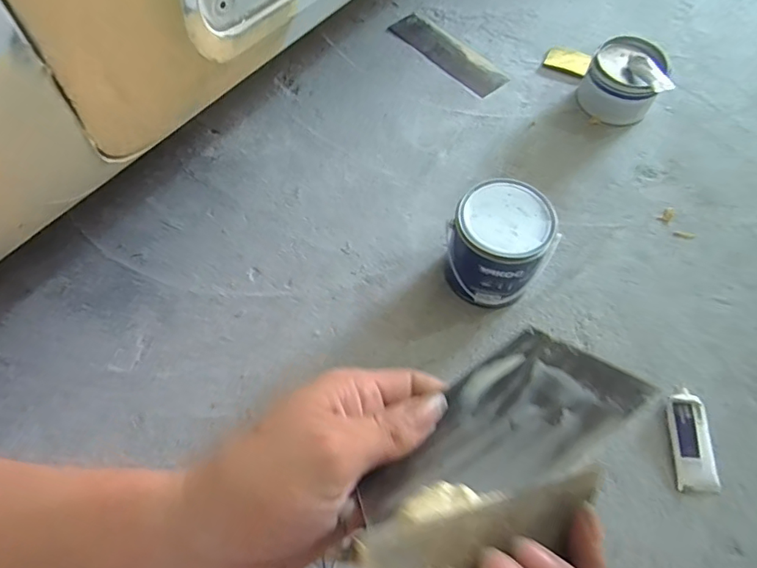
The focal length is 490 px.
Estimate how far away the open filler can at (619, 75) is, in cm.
100.3
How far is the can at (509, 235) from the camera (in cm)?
79.1
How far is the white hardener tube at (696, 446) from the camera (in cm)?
69.9
